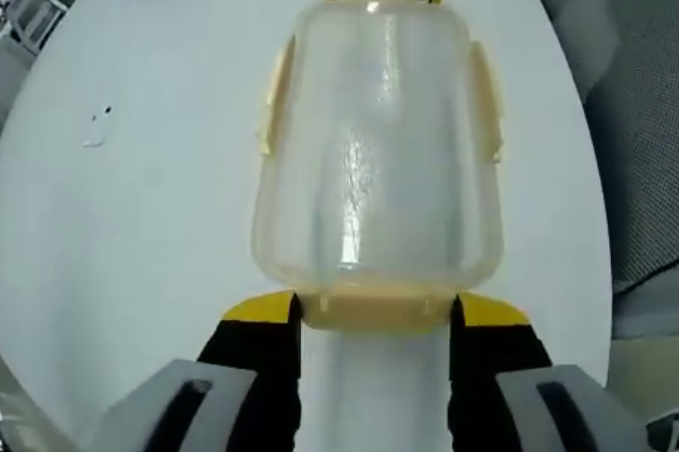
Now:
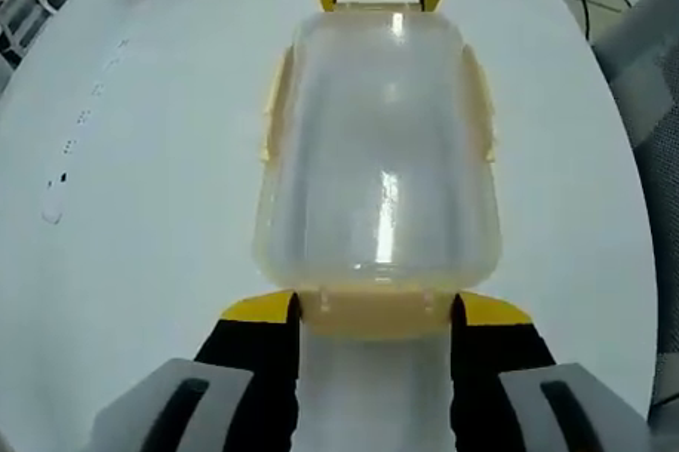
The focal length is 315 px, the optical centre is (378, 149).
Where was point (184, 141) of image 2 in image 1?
[214, 67]
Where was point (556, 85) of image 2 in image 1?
[497, 16]
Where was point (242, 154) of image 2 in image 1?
[258, 69]
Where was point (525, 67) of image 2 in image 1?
[471, 5]
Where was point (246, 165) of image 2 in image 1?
[261, 75]
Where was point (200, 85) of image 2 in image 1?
[225, 31]
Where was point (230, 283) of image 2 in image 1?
[245, 151]
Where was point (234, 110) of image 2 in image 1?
[252, 43]
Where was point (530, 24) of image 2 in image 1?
out of view
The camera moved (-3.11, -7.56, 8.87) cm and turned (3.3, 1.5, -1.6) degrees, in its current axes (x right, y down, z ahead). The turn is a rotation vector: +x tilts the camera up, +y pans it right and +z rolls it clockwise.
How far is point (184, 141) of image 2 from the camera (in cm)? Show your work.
In image 1: (214, 67)
Lens distortion: too large to triangulate
Depth ≈ 23.3 cm
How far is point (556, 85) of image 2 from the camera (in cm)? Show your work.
In image 1: (497, 16)
Lens distortion: too large to triangulate
Depth ≈ 26.0 cm
